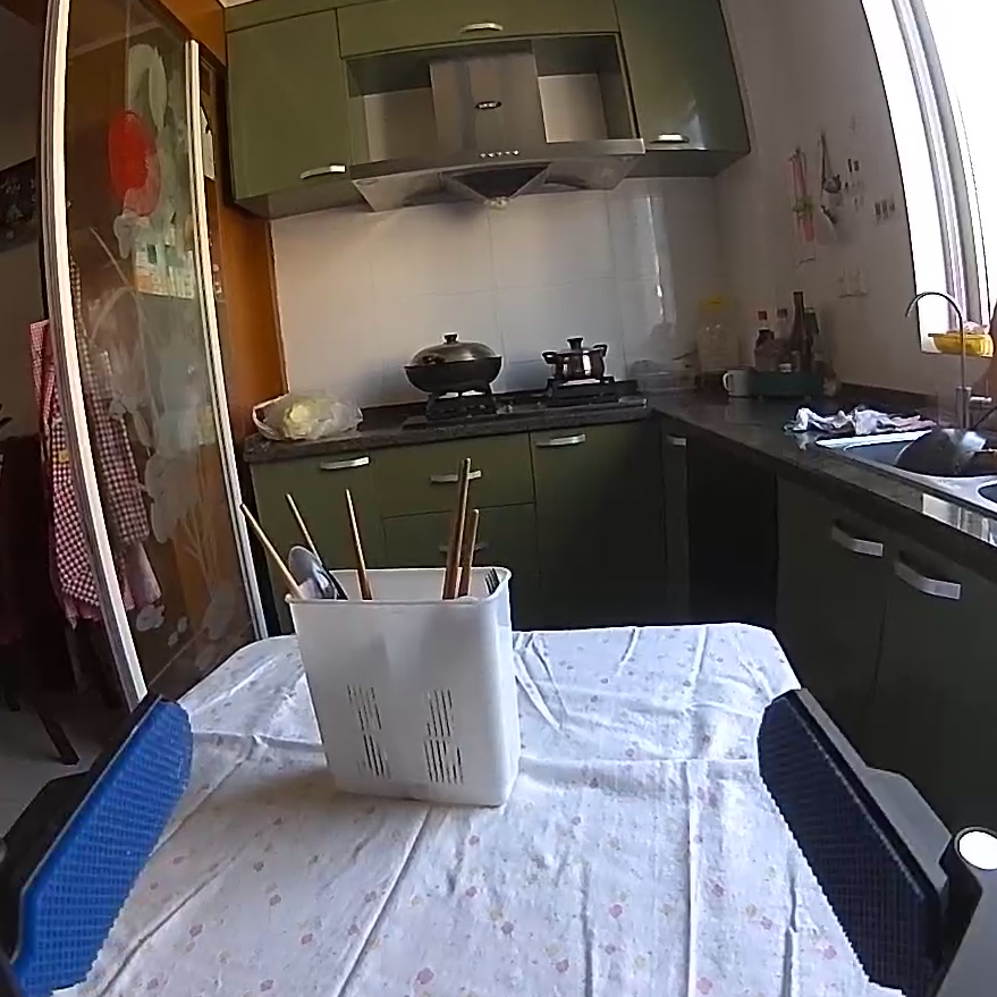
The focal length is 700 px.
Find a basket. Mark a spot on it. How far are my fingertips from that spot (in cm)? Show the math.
Where the fingertips would meet: at (471, 704), depth ≈ 12.9 cm
Basket: at (412, 675), depth ≈ 43.7 cm
Ahead = object depth - fingertip depth = 43.7 - 12.9 = 30.8 cm
Right of the fingertips ≈ -3.5 cm
Down from the fingertips ≈ 6.8 cm
Total distance = √(ahead² + right² + down²) = √(30.8² + (-3.5)² + 6.8²) = 31.7 cm
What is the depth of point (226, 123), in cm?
204.8
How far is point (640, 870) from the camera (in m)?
0.37
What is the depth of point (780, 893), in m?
0.32
